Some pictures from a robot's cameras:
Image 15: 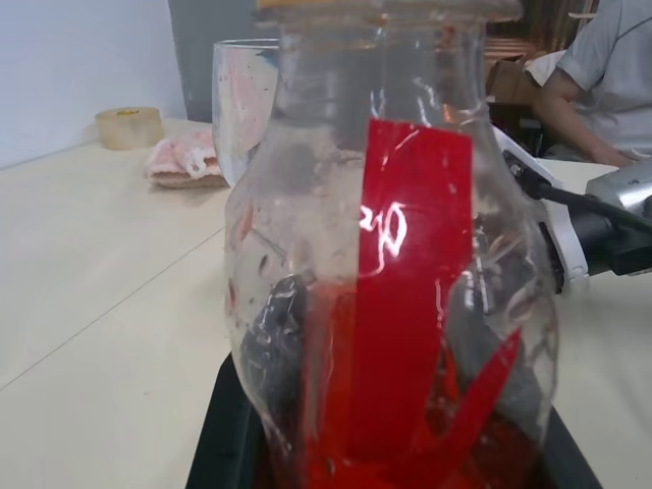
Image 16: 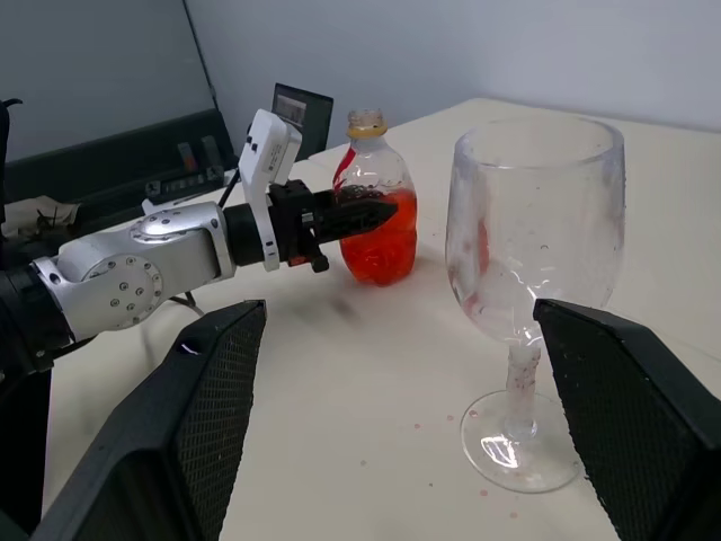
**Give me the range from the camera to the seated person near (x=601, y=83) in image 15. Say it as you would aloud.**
eight hundred ninety-seven millimetres

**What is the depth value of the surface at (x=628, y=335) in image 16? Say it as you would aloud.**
seventy-five millimetres

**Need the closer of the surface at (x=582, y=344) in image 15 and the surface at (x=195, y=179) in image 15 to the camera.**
the surface at (x=582, y=344) in image 15

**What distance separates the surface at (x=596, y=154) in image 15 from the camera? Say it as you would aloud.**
nine hundred two millimetres

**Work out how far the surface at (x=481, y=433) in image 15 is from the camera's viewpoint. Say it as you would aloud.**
sixty-five millimetres

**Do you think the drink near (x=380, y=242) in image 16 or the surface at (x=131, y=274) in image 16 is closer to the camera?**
the surface at (x=131, y=274) in image 16

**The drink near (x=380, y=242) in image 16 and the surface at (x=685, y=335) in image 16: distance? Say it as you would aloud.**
two hundred twenty-four millimetres

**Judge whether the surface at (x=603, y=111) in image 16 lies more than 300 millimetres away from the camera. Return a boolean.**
true

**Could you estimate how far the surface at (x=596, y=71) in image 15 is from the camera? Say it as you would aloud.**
eight hundred ninety-one millimetres

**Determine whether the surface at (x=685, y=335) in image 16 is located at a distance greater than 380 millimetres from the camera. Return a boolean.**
false

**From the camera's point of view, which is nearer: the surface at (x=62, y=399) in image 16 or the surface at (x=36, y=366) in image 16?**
the surface at (x=36, y=366) in image 16

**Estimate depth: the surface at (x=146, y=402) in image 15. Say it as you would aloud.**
two hundred twenty-three millimetres

